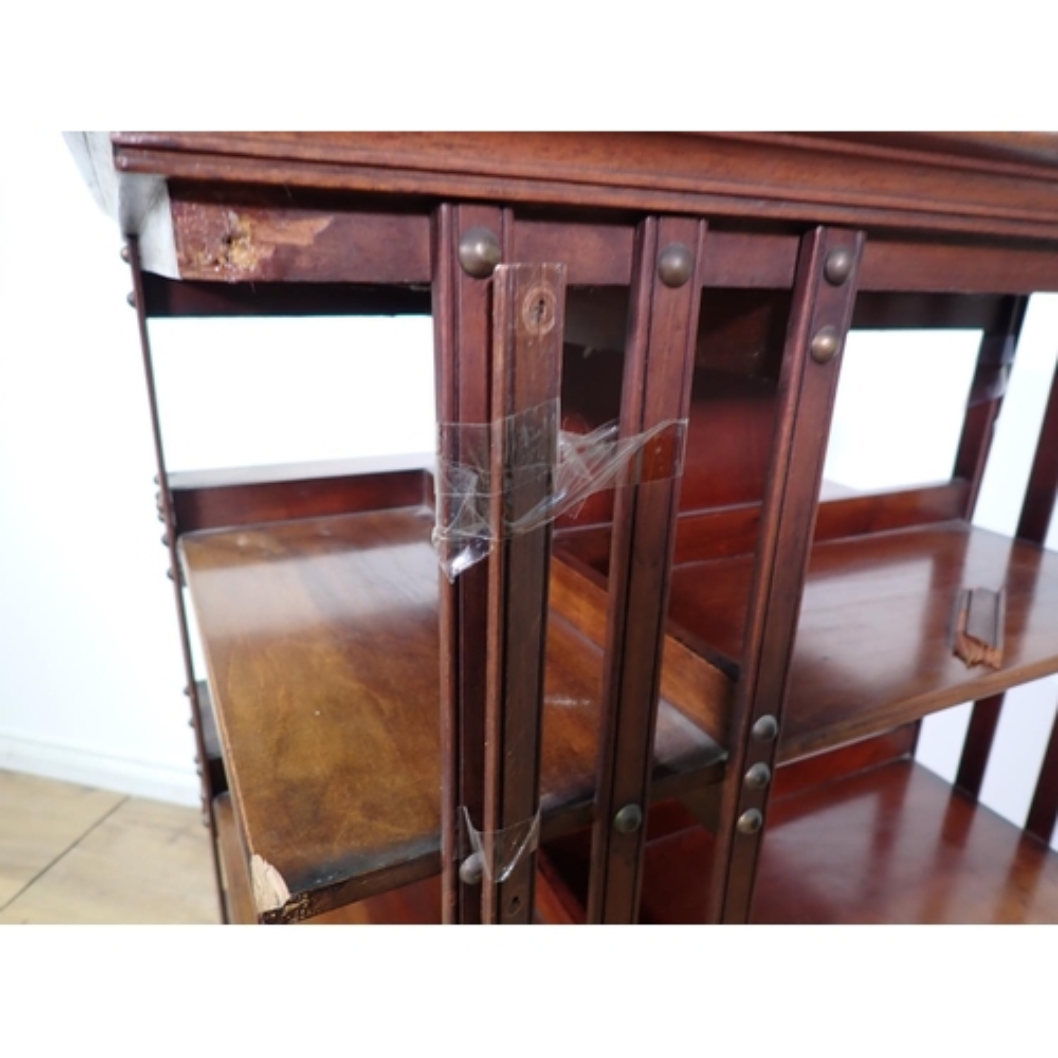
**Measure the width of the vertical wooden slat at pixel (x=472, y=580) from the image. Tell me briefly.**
2.9 centimeters

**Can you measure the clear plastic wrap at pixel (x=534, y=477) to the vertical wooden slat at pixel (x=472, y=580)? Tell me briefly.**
roughly 5.2 centimeters

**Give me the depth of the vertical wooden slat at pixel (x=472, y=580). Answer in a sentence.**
The vertical wooden slat at pixel (x=472, y=580) sits about 42.5 centimeters away.

